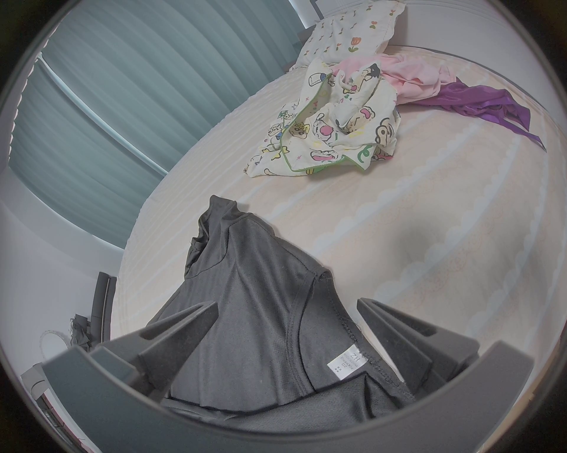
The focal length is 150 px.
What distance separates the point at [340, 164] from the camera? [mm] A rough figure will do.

Close to 194 mm.

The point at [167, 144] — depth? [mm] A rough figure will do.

Close to 1055 mm.

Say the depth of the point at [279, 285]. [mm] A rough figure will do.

Looks like 155 mm.

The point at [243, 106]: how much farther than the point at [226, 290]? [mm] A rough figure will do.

By about 567 mm.

